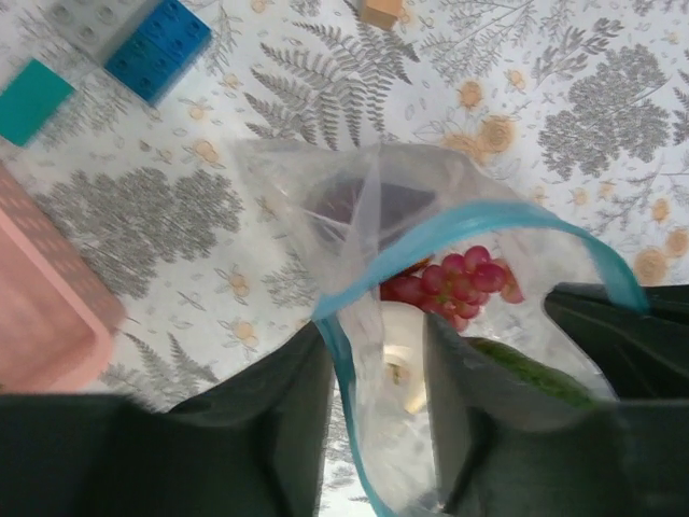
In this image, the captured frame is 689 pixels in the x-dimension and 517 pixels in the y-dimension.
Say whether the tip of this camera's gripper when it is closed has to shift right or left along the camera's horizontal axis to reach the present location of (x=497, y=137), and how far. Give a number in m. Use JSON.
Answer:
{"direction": "right", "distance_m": 0.117}

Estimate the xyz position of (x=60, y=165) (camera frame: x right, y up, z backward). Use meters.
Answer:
(-0.184, 0.061, -0.317)

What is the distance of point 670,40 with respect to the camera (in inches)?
15.97

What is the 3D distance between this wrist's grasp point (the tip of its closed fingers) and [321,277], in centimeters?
19.7

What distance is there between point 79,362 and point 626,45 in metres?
0.488

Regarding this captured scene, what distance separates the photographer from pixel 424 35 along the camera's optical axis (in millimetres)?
360

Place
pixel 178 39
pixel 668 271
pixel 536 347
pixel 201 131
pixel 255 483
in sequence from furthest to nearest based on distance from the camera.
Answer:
pixel 668 271 → pixel 536 347 → pixel 201 131 → pixel 178 39 → pixel 255 483

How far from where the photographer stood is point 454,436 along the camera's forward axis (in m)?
0.088

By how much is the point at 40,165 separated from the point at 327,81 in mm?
200

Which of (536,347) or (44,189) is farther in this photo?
(536,347)

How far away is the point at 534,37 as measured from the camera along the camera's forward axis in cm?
37.8

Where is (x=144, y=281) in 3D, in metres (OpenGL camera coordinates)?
(-0.137, -0.016, -0.331)

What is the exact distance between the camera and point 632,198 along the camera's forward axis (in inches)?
16.04

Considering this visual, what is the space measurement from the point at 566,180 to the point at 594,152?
0.129 ft

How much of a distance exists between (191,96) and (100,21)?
6.6cm

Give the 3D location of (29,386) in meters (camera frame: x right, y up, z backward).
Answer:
(-0.196, -0.080, -0.305)

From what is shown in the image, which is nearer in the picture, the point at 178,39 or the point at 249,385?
the point at 249,385

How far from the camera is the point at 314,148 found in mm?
348

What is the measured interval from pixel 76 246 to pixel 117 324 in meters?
0.058

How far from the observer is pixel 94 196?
0.322 m

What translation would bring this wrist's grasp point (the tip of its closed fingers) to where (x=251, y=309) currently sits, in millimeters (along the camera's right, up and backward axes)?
(-79, -17, -197)

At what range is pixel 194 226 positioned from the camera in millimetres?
335

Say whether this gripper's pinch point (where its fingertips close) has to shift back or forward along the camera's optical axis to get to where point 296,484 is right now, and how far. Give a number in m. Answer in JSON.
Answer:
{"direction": "back", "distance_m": 0.061}

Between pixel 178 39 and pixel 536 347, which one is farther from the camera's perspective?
pixel 536 347

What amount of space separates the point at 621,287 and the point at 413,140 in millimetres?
247

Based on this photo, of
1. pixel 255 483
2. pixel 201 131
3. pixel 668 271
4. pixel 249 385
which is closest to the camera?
pixel 255 483

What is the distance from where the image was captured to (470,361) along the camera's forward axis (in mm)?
97
